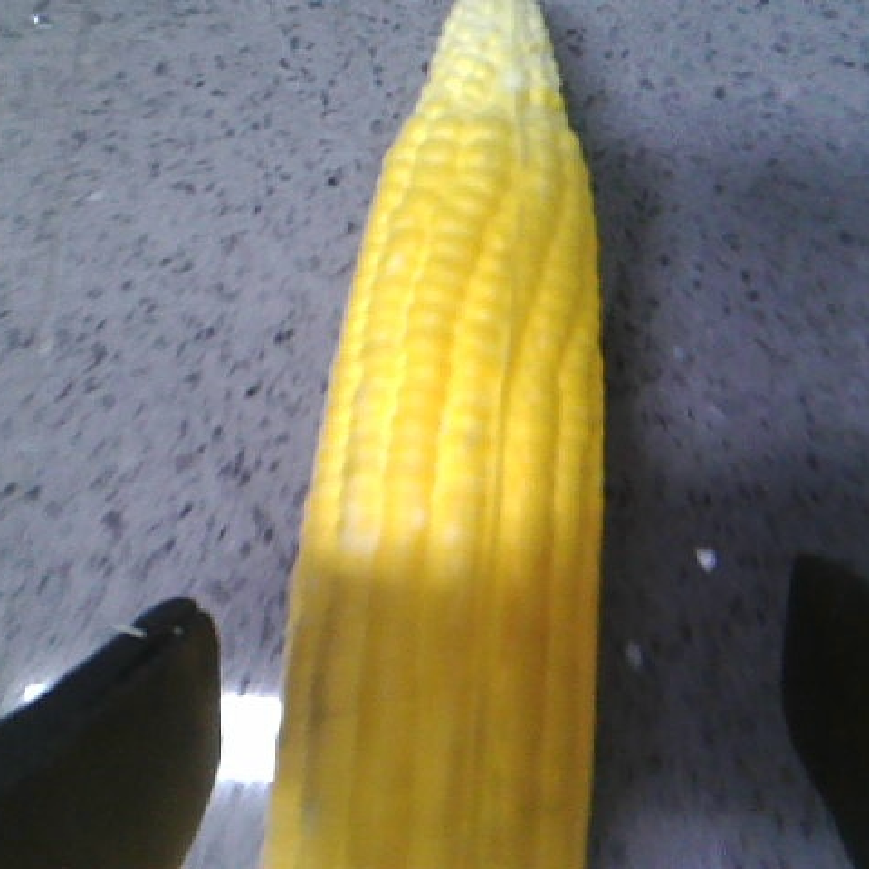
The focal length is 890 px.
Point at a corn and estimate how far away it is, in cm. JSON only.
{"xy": [442, 687], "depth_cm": 12.5}
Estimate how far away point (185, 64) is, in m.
0.189
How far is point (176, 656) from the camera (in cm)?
10.2
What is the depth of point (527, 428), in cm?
13.5
